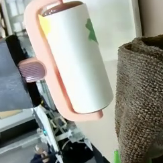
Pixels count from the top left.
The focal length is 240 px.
Looking through the camera, the roller at (77, 63) is about 24.2 cm away.
Looking at the spot at pixel (60, 147) and the spot at pixel (152, 145), the camera sits closer to the spot at pixel (152, 145).
From where the picture was taken, the spot at pixel (93, 114) is about 26.8 cm away.
